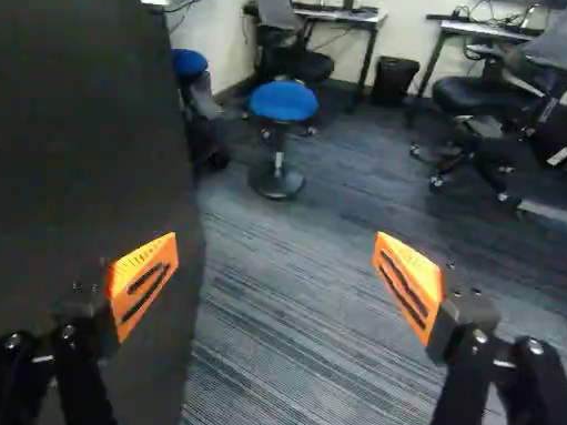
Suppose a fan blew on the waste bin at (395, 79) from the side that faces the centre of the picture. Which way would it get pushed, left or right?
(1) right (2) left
1

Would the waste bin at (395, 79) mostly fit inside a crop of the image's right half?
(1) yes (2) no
1

